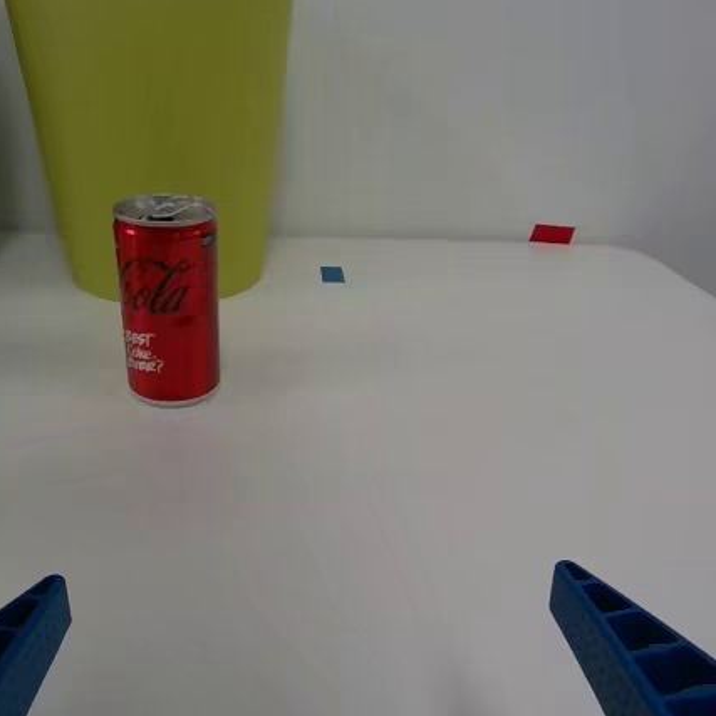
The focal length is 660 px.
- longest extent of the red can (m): 0.109
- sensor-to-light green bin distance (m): 0.402
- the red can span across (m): 0.048
